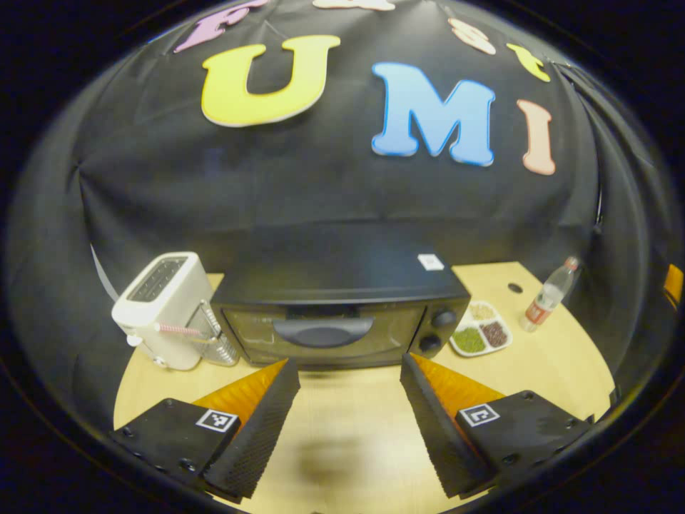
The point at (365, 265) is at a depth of 29.3 cm.
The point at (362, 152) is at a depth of 43.4 cm.
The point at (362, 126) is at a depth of 39.8 cm.
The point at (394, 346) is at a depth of 29.1 cm.
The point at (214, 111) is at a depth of 33.3 cm.
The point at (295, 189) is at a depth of 47.6 cm.
